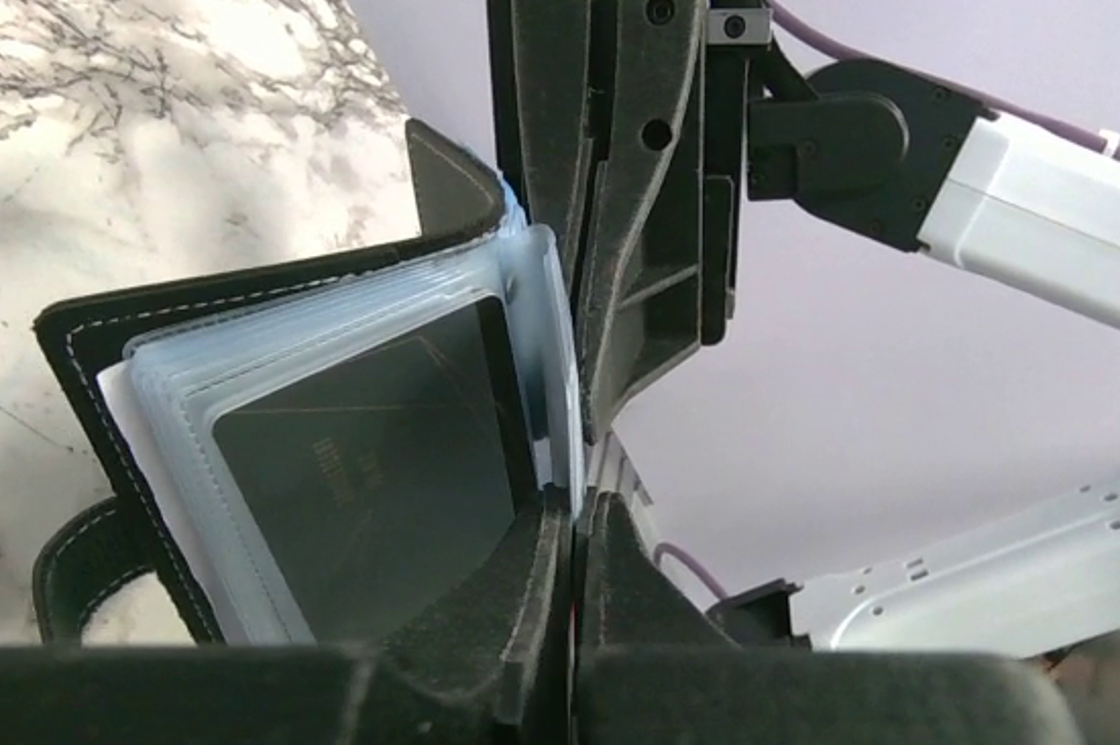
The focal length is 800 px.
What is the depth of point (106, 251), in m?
0.27
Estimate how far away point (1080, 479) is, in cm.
69.0
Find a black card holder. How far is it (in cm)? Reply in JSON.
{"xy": [96, 326], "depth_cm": 12.0}
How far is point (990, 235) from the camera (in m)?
0.30
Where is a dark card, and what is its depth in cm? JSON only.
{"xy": [381, 471], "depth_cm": 15.3}
